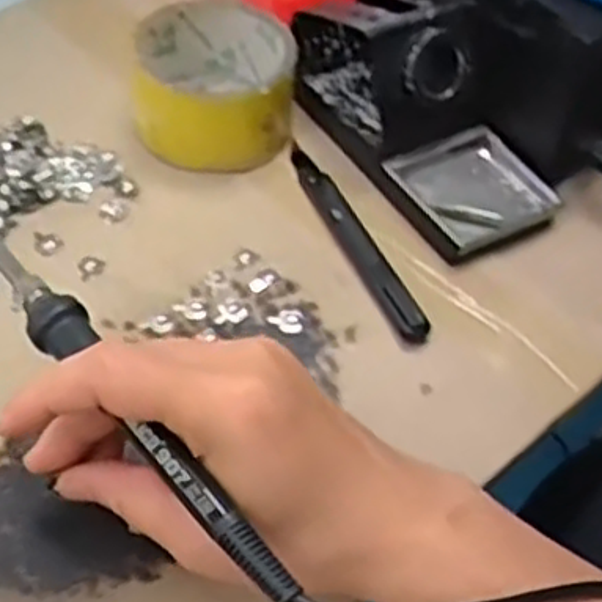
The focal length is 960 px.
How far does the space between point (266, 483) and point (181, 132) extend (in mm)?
254

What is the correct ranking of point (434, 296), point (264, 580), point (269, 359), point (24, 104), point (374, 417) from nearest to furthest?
point (264, 580) < point (269, 359) < point (374, 417) < point (434, 296) < point (24, 104)

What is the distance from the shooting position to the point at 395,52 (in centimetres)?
49.7

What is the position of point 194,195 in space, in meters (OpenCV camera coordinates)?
(-0.056, -0.054, 0.506)

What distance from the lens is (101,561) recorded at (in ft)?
1.215

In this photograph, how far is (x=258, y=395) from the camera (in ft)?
0.996

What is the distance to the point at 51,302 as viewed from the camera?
34.9cm

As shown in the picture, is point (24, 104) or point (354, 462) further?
point (24, 104)

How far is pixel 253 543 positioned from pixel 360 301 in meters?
0.195

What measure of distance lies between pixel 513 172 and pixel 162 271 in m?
0.196

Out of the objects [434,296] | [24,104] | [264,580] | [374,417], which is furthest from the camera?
[24,104]

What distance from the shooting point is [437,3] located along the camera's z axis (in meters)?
0.524

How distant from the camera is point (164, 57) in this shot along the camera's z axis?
1.828 ft

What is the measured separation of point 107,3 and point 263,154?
6.51 inches

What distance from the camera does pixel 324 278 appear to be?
47.6 cm

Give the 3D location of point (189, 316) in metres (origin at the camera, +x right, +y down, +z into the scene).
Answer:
(-0.054, 0.008, 0.459)

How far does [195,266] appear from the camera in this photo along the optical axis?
47.7 centimetres

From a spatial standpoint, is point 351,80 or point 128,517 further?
point 351,80

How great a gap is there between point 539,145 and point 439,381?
0.496 feet

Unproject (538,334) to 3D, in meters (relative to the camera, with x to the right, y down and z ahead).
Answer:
(0.114, 0.017, 0.469)

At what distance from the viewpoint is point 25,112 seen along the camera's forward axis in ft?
1.776

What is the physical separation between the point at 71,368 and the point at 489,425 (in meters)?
0.202

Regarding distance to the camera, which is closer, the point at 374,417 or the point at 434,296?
the point at 374,417
